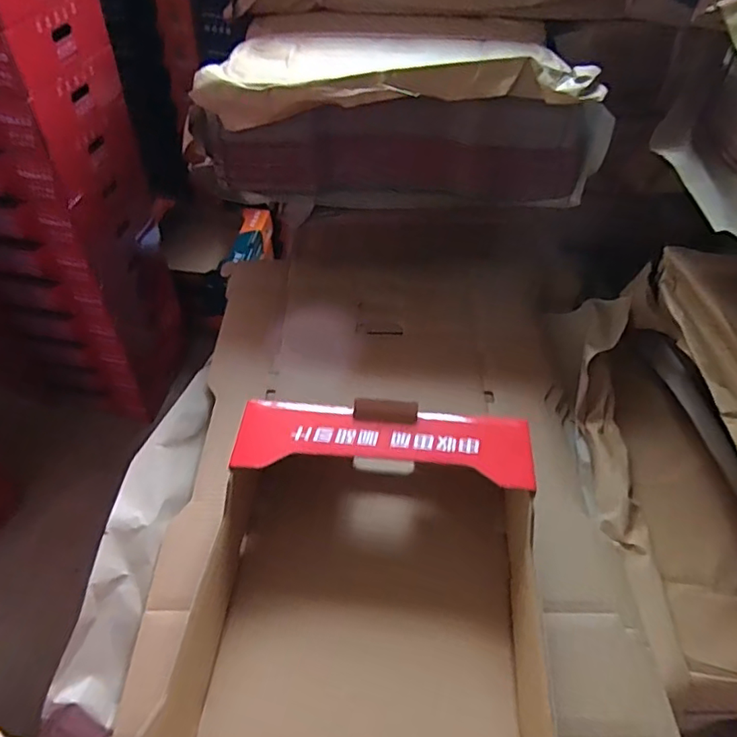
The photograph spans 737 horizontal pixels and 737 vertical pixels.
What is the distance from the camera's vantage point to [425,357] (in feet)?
2.466

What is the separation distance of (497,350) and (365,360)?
7.60 inches

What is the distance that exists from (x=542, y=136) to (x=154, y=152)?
132.6 cm

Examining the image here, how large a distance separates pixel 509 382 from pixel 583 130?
0.359 metres

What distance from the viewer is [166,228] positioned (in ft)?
5.799

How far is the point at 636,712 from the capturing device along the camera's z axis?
1.564 feet

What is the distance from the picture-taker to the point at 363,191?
86.6 centimetres

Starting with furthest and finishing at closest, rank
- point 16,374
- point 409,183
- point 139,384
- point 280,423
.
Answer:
point 139,384
point 16,374
point 409,183
point 280,423

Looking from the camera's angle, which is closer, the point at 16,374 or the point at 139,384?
the point at 16,374

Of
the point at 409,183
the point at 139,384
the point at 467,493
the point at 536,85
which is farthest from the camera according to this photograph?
the point at 139,384

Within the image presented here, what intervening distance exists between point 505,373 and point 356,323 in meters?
0.227

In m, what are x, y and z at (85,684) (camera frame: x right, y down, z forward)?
(-0.266, 0.297, 0.504)

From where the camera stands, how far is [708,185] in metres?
0.599

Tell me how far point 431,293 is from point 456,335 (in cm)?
10.9

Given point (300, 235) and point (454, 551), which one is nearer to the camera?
point (454, 551)

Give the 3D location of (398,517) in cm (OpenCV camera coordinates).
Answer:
(3.3, 16.6, 59.8)

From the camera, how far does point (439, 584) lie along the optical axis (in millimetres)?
552

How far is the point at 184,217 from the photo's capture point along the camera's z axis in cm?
177.7

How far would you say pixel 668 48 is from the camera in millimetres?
899

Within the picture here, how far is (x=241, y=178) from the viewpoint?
812 millimetres

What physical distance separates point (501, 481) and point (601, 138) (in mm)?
503

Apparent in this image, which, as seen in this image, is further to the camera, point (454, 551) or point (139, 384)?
point (139, 384)

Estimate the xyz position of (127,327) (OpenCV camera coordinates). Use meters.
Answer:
(-0.629, -0.108, 1.398)
